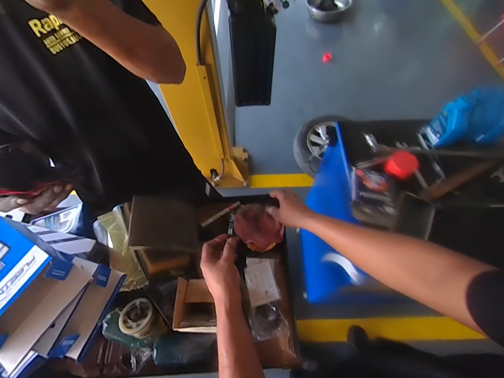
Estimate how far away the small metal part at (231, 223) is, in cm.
55.0
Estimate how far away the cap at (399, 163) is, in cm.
62.5
